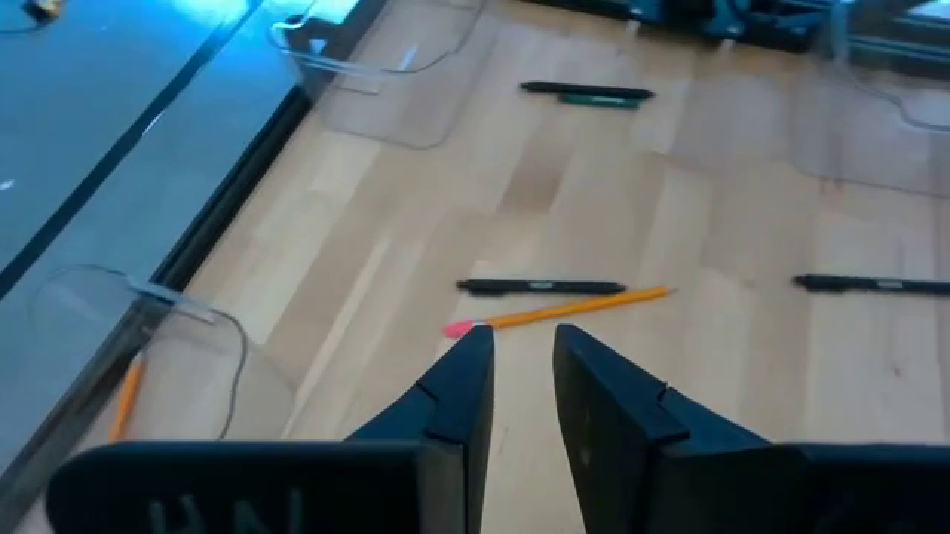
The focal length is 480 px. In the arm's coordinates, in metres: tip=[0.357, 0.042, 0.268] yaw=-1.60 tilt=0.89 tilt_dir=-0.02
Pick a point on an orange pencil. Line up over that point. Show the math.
Orange pencil: pixel (598, 303)
Going straight down, the gripper lands at: (500, 493)
Error right in the picture: about 0.086 m
Error up in the picture: about 0.146 m
Picture right, in the arm's axes = (cos(yaw), sin(yaw)) = (cos(-1.60), sin(-1.60)) = (-0.029, -1.000)
Picture up, in the arm's axes = (-sin(yaw), cos(yaw)) = (1.000, -0.029)
Move = error right * picture right + error up * picture up = 0.086 * (-0.029, -1.000) + 0.146 * (1.000, -0.029) = (0.144, -0.090) m
Target = tip + move = (0.357, 0.042) + (0.144, -0.090) = (0.501, -0.048) m
Distance to move = sqrt(0.144^2 + (-0.090)^2) = 0.170 m
Lined up before moving (within 0.02 m)? 0.170 >= 0.02, so no
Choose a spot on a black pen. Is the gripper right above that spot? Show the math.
Black pen: pixel (486, 288)
Going straight down, the gripper lands at: (500, 493)
Error right in the picture: about -0.009 m
Error up in the picture: about 0.162 m
Picture right, in the arm's axes = (cos(yaw), sin(yaw)) = (cos(-1.60), sin(-1.60)) = (-0.029, -1.000)
Picture up, in the arm's axes = (-sin(yaw), cos(yaw)) = (1.000, -0.029)
Move = error right * picture right + error up * picture up = -0.009 * (-0.029, -1.000) + 0.162 * (1.000, -0.029) = (0.162, 0.004) m
Target = tip + move = (0.357, 0.042) + (0.162, 0.004) = (0.519, 0.046) m
Distance to move = sqrt(0.162^2 + 0.004^2) = 0.162 m
Lined up (within 0.02 m)? 0.162 >= 0.02, so no
